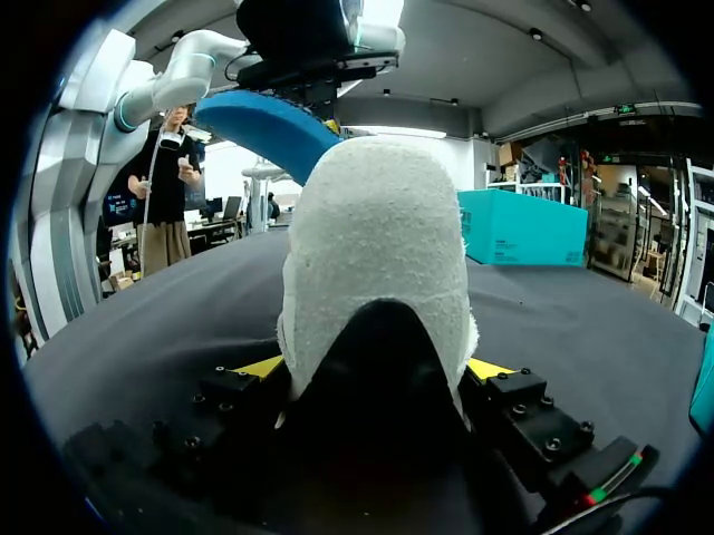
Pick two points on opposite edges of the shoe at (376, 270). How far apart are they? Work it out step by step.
Actual span ≈ 6.4 cm
Opposite edges: (283, 266), (467, 275)
Apparent span = √((467 − 283)² + (275 − 266)²) = 184 px
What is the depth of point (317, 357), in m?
0.07
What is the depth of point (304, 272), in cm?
7.2
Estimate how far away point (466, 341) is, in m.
0.08
